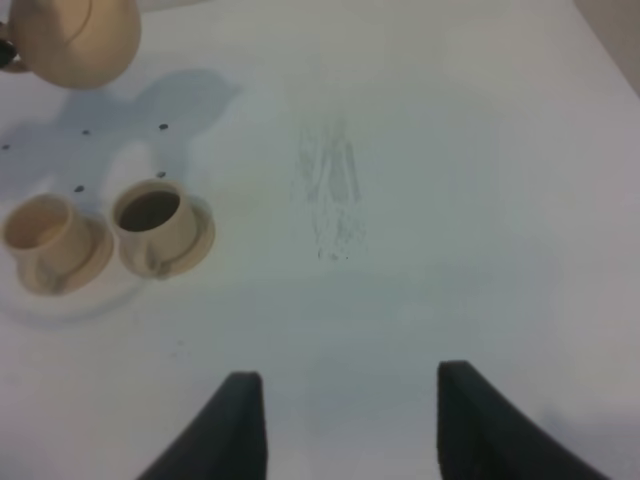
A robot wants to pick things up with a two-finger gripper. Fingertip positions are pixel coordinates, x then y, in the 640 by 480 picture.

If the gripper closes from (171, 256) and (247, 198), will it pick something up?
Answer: No

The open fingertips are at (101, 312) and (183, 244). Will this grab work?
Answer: No

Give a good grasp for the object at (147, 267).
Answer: [[109, 262], [204, 203]]

